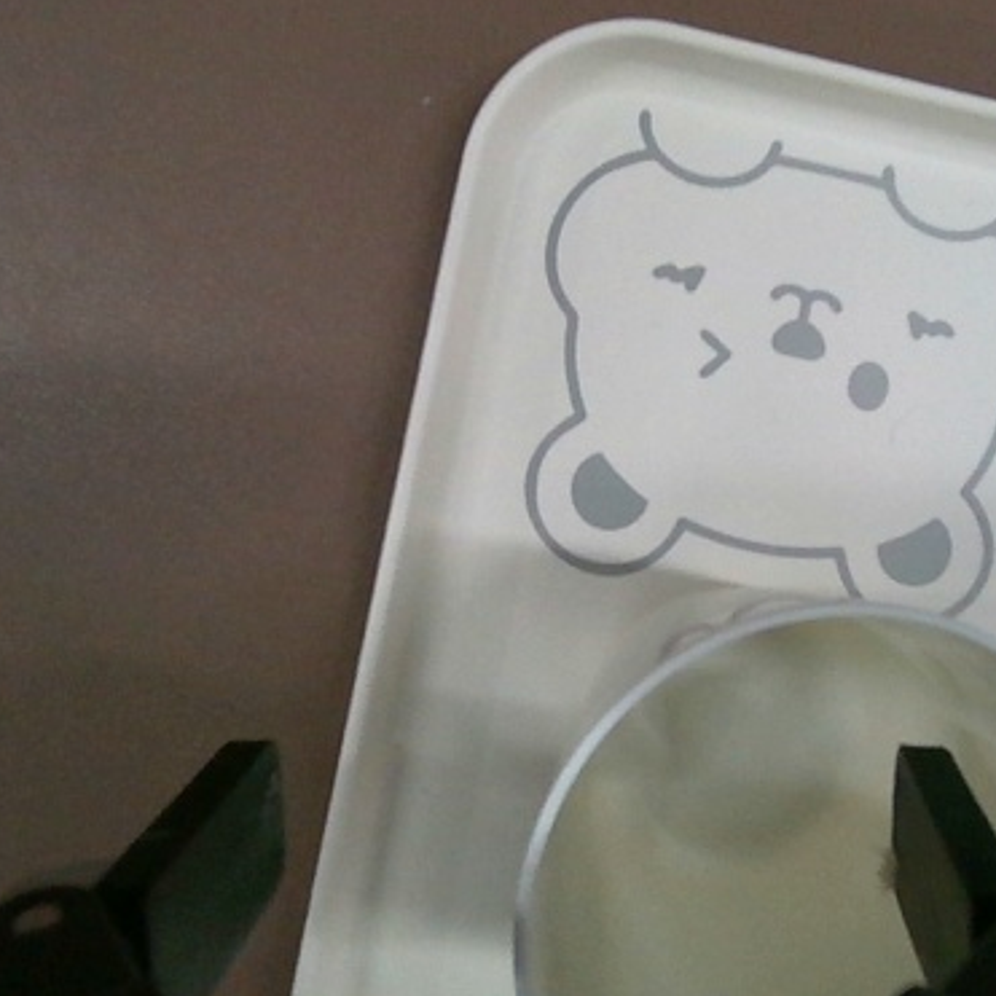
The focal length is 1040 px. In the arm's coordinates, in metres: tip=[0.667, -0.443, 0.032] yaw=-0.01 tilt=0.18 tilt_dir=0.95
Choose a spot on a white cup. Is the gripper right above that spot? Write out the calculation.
White cup: at (707, 900)
Going straight down, the gripper lands at: (581, 750)
Offset right in the picture ~ 0.023 m
Offset up in the picture ~ -0.031 m
Picture right, in the arm's axes = (cos(yaw), sin(yaw)) = (cos(-0.01), sin(-0.01)) = (1.000, -0.010)
Picture up, in the arm's axes = (-sin(yaw), cos(yaw)) = (0.010, 1.000)
Move = offset right * picture right + offset up * picture up = 0.023 * (1.000, -0.010) + (-0.031) * (0.010, 1.000) = (0.023, -0.031) m
Goal = tip + move = (0.667, -0.443) + (0.023, -0.031) = (0.690, -0.474) m
Length of the move = sqrt(0.023**2 + (-0.031)**2) = 0.039 m
Lined up (within 0.02 m)? 0.039 >= 0.02, so no
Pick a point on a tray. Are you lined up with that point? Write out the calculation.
Tray: at (790, 323)
Going straight down, the gripper lands at: (581, 750)
Offset right in the picture ~ 0.042 m
Offset up in the picture ~ 0.080 m
Picture right, in the arm's axes = (cos(yaw), sin(yaw)) = (cos(-0.01), sin(-0.01)) = (1.000, -0.010)
Picture up, in the arm's axes = (-sin(yaw), cos(yaw)) = (0.010, 1.000)
Move = offset right * picture right + offset up * picture up = 0.042 * (1.000, -0.010) + 0.080 * (0.010, 1.000) = (0.043, 0.080) m
Goal = tip + move = (0.667, -0.443) + (0.043, 0.080) = (0.710, -0.363) m
Length of the move = sqrt(0.043**2 + 0.080**2) = 0.091 m
Lined up (within 0.02 m)? 0.091 >= 0.02, so no
